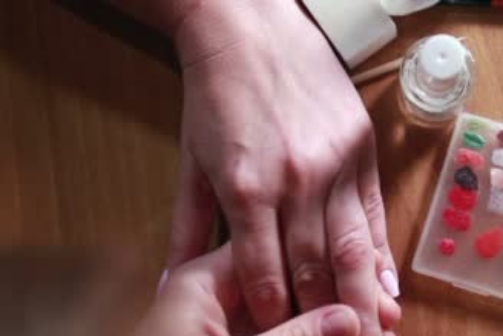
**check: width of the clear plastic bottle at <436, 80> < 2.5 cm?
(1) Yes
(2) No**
2

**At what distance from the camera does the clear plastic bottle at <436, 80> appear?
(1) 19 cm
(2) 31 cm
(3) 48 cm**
3

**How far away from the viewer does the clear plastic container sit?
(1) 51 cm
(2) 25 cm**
1

